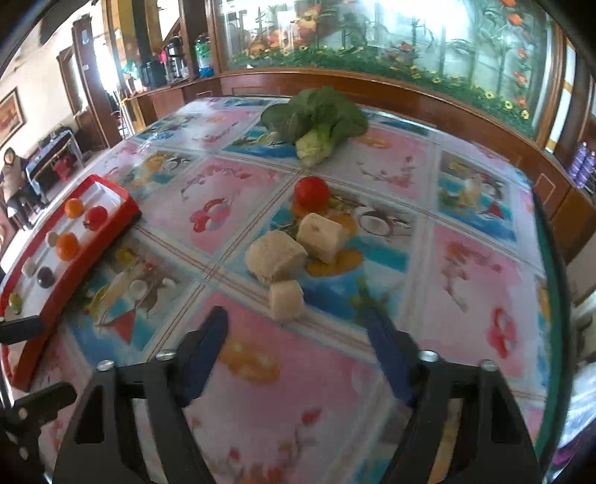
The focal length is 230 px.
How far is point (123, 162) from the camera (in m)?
0.32
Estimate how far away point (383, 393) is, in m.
0.11
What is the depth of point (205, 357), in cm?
8.1
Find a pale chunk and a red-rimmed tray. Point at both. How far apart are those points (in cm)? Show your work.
Pale chunk: pixel (274, 257), depth: about 14.4 cm
Red-rimmed tray: pixel (112, 198), depth: about 24.0 cm
Gap in the image plane: about 25.6 cm
Depth gap = 24.0 - 14.4 = 9.6 cm
Total distance = sqrt(gap in the image plane^2 + depth gap^2) = sqrt(25.6^2 + 9.6^2) = 27.3 cm
